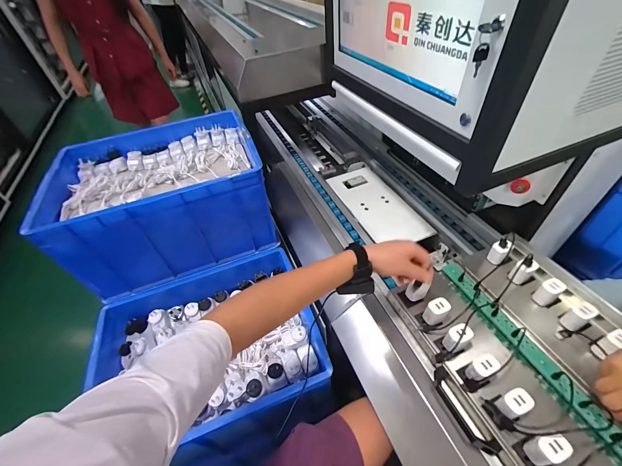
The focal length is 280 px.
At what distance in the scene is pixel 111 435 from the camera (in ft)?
0.724

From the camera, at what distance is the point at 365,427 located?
0.553 metres

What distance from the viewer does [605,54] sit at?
0.437m

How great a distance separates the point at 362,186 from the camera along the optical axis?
100.4 centimetres

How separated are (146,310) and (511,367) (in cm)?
89.5

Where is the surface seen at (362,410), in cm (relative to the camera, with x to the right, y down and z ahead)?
(10.6, 36.5, 57.9)

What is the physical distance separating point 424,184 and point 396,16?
20.13 inches

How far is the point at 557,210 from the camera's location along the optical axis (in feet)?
2.494

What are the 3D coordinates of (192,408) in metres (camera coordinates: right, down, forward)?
(-0.127, 0.189, 0.303)

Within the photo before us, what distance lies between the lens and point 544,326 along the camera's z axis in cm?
59.4

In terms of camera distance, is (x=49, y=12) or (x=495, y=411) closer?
(x=495, y=411)

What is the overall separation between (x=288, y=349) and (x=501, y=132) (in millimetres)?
656

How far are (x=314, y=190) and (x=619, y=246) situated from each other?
39.51 inches

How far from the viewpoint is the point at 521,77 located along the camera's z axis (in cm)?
41.4

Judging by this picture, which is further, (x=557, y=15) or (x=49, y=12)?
(x=49, y=12)

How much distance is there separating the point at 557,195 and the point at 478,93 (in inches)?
17.72

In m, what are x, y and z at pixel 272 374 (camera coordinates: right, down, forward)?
(-0.093, 0.341, 0.682)

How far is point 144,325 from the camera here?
2.733 feet

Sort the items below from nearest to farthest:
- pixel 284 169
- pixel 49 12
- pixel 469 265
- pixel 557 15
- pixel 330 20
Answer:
pixel 557 15 < pixel 469 265 < pixel 330 20 < pixel 284 169 < pixel 49 12

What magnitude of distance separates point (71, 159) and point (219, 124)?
0.431 meters

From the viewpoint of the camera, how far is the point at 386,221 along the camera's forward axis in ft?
2.916

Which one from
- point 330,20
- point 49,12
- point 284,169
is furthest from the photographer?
point 49,12
